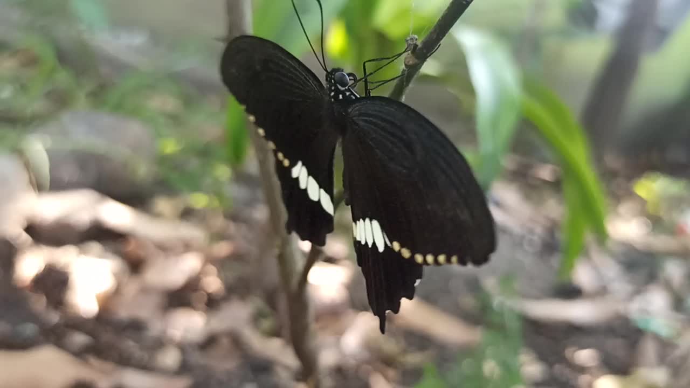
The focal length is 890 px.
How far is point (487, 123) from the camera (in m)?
0.353
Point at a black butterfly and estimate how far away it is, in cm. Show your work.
Location: (376, 172)
Edge pixels: (229, 44), (480, 264)
Apparent size = √((480 − 229)² + (264 − 44)²) = 334 px
Real size ≈ 9.0 cm
Depth = focal length × real size ÷ apparent size = 890 × 9.0 ÷ 334 = 24.0 cm
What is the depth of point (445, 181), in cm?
22.6
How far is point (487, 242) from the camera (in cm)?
22.9
